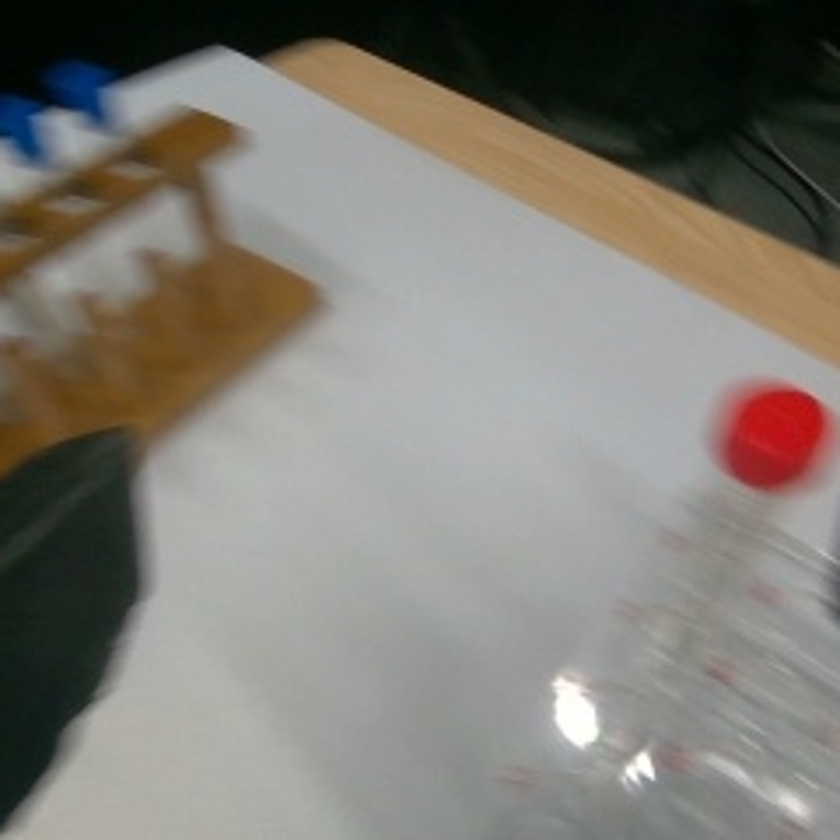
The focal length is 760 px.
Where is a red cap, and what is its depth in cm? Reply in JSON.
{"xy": [775, 428], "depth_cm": 14.6}
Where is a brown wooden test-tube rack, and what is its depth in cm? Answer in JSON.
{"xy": [162, 344], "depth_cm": 33.0}
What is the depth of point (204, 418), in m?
0.323
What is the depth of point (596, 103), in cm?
149.0
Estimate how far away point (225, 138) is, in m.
0.313
